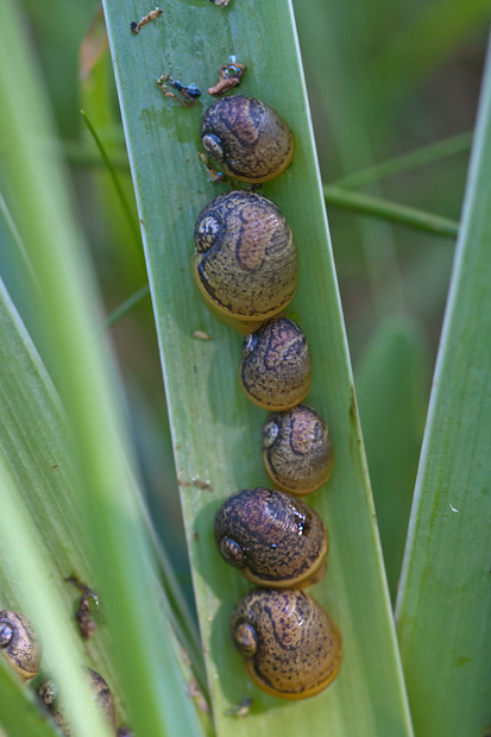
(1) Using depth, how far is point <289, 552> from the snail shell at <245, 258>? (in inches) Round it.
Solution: Straight line: 2 inches.
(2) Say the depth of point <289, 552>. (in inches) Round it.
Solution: 7 inches, roughly.
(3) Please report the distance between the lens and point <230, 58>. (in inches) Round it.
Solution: I'd estimate 7 inches.
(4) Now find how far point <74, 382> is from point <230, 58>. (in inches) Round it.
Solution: That's roughly 3 inches.
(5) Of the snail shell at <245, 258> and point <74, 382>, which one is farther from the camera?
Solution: Farther: the snail shell at <245, 258>
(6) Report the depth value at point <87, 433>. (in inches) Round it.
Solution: Estimated at 5 inches.
